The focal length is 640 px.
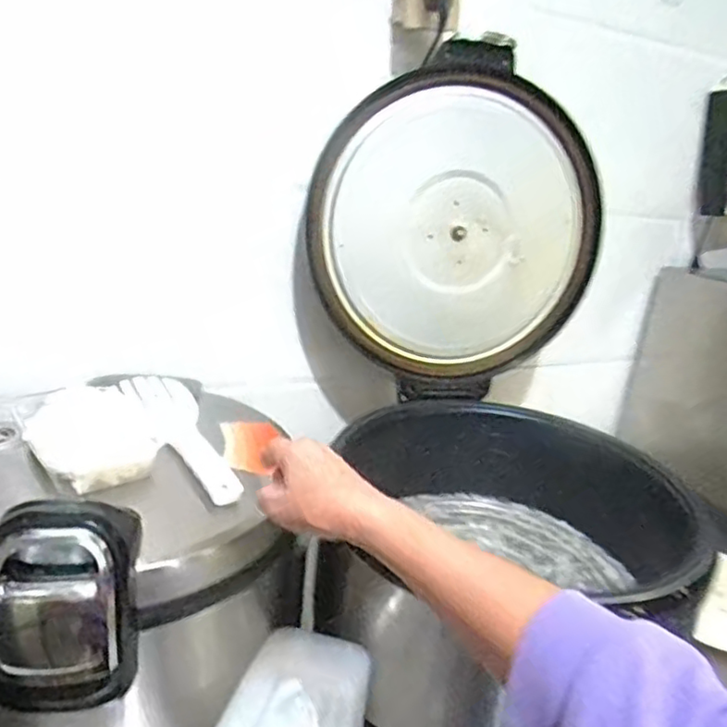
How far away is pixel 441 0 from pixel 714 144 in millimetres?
653

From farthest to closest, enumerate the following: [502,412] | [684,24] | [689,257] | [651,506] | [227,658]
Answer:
[689,257]
[684,24]
[502,412]
[651,506]
[227,658]

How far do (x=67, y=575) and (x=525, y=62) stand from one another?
151.0 centimetres

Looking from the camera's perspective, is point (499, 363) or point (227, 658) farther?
point (499, 363)

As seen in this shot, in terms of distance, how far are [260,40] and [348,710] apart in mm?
818

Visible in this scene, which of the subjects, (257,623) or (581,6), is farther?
(581,6)

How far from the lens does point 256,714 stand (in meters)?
0.572

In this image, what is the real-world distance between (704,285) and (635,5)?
0.562 metres

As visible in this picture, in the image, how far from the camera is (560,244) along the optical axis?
38.09 inches

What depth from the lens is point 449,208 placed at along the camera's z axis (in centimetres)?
92.7

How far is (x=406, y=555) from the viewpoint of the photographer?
1.298ft

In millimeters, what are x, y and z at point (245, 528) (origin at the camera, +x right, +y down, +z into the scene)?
(-111, 156, 602)

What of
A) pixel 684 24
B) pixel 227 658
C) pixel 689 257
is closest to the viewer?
pixel 227 658

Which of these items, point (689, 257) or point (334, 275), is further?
point (689, 257)

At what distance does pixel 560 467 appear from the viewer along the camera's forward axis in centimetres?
92.2

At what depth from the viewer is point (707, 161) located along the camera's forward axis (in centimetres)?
119.6

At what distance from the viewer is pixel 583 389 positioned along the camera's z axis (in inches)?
56.32

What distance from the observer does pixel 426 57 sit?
859 mm

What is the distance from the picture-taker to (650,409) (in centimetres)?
133.1

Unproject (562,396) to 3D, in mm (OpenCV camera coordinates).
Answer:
(458, 75, 1467)

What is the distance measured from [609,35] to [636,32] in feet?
0.236

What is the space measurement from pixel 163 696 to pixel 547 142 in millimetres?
852

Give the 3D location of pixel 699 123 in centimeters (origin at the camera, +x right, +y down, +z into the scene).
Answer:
(62.5, -44.6, 118.7)
